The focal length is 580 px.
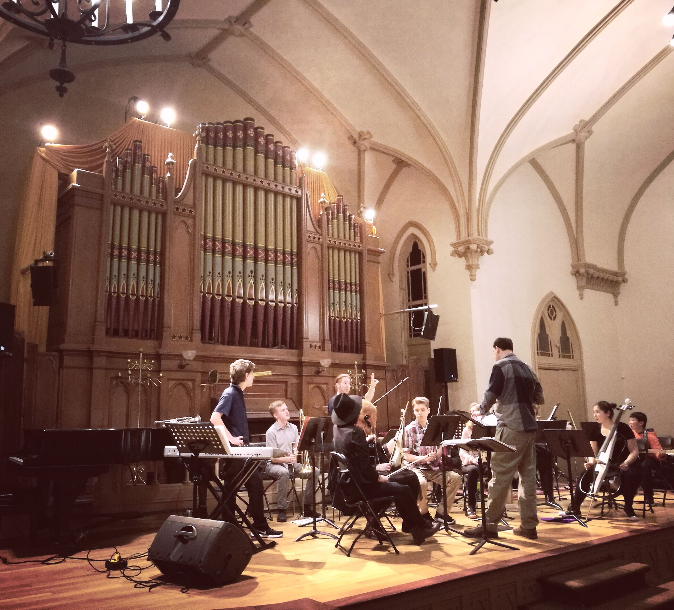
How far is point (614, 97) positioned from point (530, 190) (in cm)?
266

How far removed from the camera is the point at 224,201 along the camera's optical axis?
9.84 metres

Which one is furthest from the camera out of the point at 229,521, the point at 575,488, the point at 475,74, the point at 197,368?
the point at 475,74

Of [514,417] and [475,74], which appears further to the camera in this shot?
[475,74]

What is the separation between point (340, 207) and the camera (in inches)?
438

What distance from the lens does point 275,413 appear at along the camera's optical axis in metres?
7.36

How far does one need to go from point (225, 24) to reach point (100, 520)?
8.54 metres

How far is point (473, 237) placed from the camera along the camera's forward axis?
12.0m

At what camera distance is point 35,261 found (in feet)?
24.4

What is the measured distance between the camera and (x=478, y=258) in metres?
12.1

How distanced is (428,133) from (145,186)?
5888 millimetres

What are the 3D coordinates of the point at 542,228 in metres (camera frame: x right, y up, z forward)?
(5.05, 1.88, 14.22)

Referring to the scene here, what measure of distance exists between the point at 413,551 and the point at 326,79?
9.28m

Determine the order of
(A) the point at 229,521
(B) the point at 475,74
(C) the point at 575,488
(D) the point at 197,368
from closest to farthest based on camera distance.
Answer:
(A) the point at 229,521 → (C) the point at 575,488 → (D) the point at 197,368 → (B) the point at 475,74

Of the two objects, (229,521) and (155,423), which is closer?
(229,521)

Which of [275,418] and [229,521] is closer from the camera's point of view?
[229,521]

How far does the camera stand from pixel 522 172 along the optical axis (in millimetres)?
13859

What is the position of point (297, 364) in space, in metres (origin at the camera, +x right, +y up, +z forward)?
(-0.67, -1.00, 9.81)

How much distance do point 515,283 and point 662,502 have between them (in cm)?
580

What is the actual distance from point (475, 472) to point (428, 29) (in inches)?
296

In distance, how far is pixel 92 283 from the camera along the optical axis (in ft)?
26.8

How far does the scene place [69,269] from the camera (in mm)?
8047

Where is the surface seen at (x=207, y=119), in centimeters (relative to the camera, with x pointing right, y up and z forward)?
(-261, 375, 1173)
